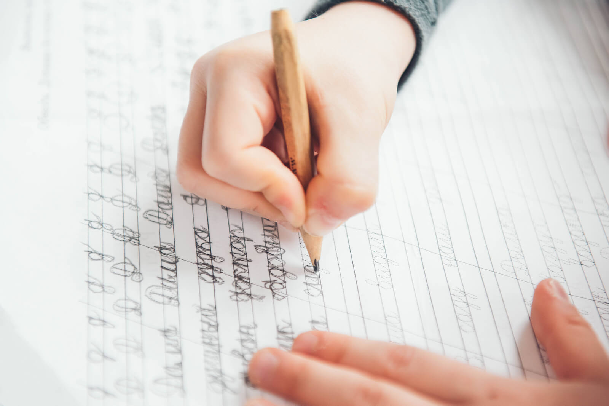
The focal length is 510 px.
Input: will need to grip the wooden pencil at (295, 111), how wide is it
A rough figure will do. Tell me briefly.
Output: Looks like 1 cm.
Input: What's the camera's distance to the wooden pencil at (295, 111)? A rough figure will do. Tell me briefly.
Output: Maybe 18 cm.
